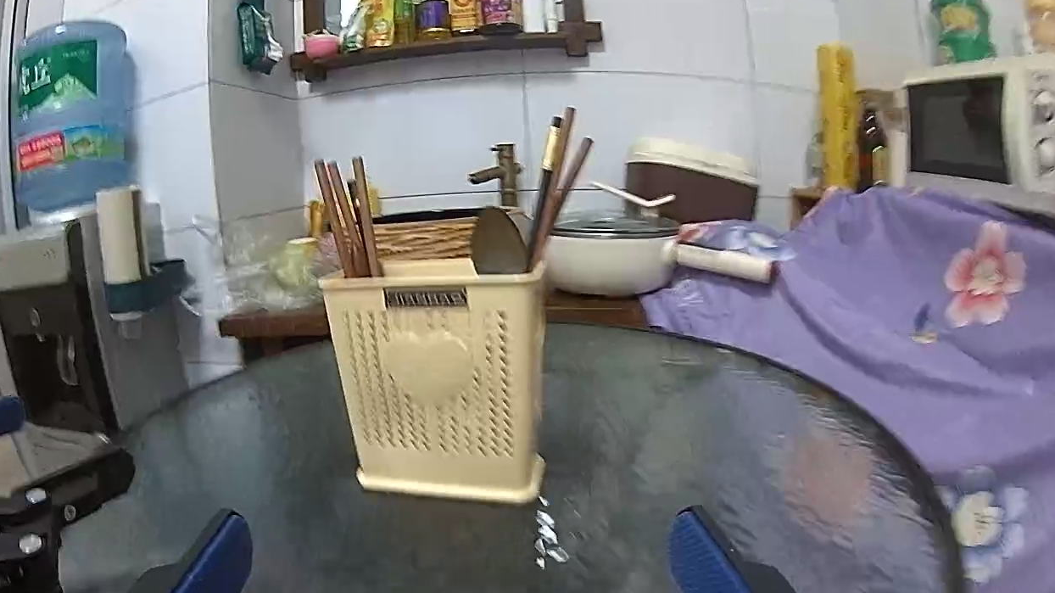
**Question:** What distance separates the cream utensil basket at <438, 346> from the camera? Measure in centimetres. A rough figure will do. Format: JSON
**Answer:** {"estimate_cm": 32}

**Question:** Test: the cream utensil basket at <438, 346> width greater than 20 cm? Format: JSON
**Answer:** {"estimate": false}

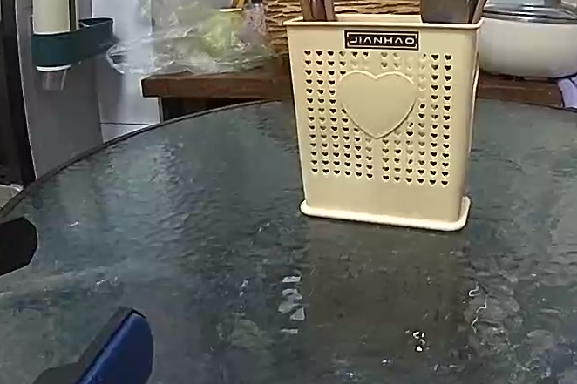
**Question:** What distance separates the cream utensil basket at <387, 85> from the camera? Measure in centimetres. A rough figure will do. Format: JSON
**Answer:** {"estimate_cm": 38}

